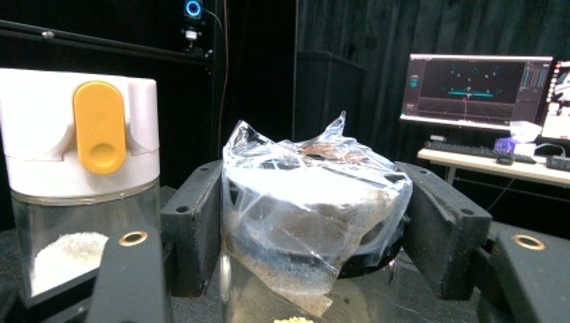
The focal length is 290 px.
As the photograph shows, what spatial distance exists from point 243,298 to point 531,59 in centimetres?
176.5

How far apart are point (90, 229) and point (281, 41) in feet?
4.208

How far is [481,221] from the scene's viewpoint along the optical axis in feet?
0.220

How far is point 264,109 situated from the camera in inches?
54.22

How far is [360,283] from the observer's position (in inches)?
2.44

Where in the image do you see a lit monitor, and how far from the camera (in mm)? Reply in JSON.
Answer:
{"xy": [473, 85], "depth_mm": 1436}

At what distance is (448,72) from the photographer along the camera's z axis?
4.857ft

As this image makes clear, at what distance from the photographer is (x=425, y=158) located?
126.1 centimetres

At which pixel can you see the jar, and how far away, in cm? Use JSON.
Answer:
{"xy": [301, 202], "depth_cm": 5.4}

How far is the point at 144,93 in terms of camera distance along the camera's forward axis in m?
0.127

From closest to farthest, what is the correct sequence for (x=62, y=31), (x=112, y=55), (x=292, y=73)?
(x=62, y=31), (x=112, y=55), (x=292, y=73)

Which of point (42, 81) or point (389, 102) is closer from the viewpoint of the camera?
point (42, 81)

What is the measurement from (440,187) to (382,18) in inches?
82.67

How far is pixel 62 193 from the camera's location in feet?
0.374

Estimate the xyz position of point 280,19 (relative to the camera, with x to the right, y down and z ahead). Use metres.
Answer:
(-0.016, -0.619, 1.260)

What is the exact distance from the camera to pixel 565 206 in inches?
54.65

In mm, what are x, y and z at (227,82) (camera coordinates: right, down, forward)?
(-277, -392, 1439)

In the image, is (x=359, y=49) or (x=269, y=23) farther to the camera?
(x=359, y=49)

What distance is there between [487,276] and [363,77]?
6.500 ft
